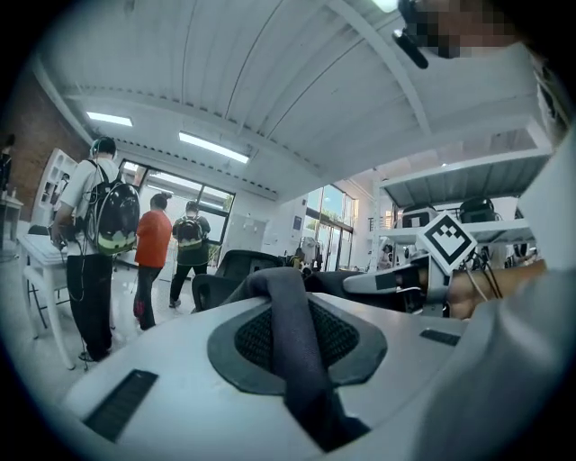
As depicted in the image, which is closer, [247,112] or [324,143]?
[247,112]

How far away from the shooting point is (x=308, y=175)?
295.2 centimetres

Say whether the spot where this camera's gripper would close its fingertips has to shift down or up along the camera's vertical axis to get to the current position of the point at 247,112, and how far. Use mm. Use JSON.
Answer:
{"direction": "up", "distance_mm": 1685}

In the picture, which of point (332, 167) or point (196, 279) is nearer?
point (196, 279)

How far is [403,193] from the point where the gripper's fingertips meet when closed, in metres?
1.51

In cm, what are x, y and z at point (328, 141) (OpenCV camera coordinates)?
(58.7, -141.5, 192.9)

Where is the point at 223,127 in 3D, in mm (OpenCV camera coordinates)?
(-1032, -1560, 1659)

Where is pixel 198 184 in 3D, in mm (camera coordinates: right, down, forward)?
(-2640, -1297, 3325)

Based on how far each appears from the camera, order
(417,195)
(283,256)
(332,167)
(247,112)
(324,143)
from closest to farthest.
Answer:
(417,195), (247,112), (324,143), (332,167), (283,256)

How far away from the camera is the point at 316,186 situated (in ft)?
9.79

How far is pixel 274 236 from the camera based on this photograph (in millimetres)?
3892

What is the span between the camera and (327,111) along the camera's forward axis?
1399mm

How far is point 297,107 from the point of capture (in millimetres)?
1425

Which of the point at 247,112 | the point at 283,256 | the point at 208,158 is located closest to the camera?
the point at 247,112

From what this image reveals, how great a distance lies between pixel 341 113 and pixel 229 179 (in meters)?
3.23

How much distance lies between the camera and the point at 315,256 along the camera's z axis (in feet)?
16.14

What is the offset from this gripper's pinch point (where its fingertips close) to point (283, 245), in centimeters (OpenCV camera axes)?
(-25.7, 46.6, 436.4)

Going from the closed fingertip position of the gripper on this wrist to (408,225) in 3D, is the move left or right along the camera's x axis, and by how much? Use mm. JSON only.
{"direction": "right", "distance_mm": 987}

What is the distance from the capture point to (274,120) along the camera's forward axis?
1.68 metres

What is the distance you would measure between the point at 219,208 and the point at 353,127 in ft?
12.21

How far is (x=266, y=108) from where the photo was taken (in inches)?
58.58

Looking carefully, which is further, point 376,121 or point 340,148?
point 340,148

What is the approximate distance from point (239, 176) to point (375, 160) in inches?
129.43

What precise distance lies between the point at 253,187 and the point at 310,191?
1.82 metres

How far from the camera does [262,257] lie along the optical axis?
2.039ft

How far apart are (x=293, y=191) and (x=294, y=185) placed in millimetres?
161

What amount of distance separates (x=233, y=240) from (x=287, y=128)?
2.72m
